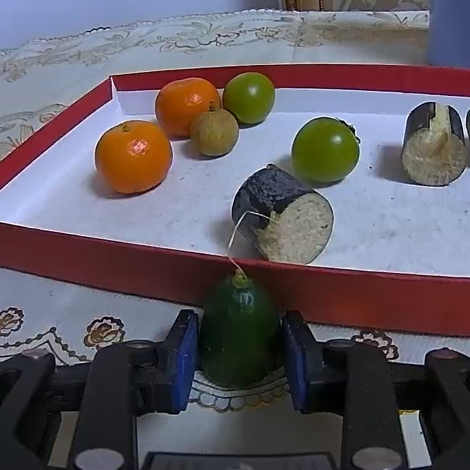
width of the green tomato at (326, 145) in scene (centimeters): 3
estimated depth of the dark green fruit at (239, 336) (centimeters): 13
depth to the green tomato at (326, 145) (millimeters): 233
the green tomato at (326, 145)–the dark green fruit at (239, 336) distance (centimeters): 13
